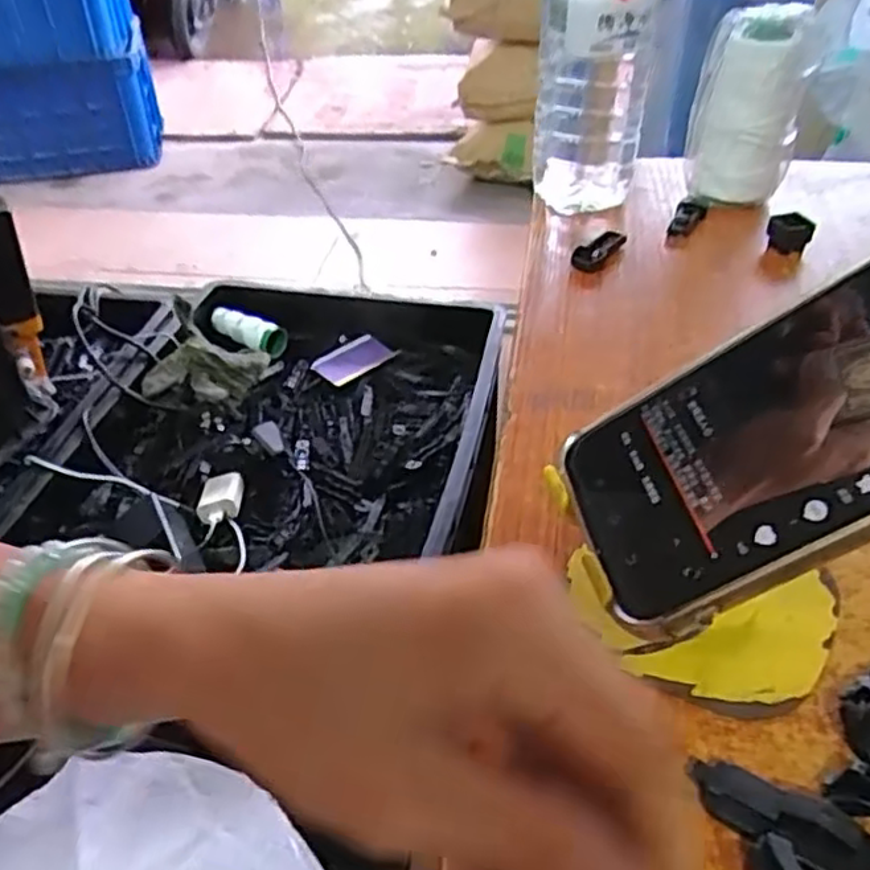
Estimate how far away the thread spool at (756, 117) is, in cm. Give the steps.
Endpoints: (765, 4), (730, 205)
Real size ≈ 13.3 cm
Size in pixels = √((765 − 730)² + (205 − 4)²) = 204 px
Focal length ≈ 800 px
Depth = focal length × real size ÷ size in pixels = 800 × 13.3 ÷ 204 = 52.2 cm
